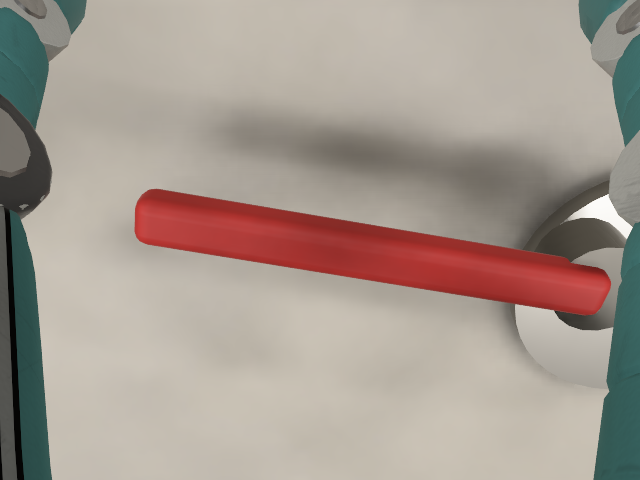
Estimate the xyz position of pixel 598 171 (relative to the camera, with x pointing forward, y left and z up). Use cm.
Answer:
(19.5, -9.4, 2.3)

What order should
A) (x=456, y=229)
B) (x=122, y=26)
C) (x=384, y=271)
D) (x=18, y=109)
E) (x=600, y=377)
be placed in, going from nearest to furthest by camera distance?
(x=18, y=109) → (x=384, y=271) → (x=122, y=26) → (x=456, y=229) → (x=600, y=377)

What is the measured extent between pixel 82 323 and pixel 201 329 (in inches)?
1.86

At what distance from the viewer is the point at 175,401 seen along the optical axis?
0.249 meters

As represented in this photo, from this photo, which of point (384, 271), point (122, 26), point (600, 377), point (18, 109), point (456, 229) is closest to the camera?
point (18, 109)

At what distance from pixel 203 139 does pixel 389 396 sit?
0.431ft

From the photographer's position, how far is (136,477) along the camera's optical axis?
0.896ft

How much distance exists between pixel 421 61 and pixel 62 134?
0.119 metres

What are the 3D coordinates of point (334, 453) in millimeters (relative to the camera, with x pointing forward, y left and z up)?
(263, -7, -97)

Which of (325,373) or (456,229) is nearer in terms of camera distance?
(456,229)

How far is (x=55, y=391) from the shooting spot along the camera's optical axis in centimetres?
24.8

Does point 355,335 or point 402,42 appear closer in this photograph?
point 402,42

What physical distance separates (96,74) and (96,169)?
0.033 m

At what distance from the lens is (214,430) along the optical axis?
257 mm

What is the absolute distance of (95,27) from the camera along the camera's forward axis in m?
0.176

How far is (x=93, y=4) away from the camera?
17.3cm

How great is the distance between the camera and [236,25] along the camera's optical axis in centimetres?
17.5

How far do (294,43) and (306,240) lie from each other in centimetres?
6.6

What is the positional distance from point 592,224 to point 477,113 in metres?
0.049

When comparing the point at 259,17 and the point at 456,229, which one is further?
the point at 456,229

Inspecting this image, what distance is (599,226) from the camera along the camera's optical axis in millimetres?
168

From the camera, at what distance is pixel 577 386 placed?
24.1 centimetres

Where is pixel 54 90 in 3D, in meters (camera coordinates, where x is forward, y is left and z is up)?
(0.186, 0.085, 0.048)
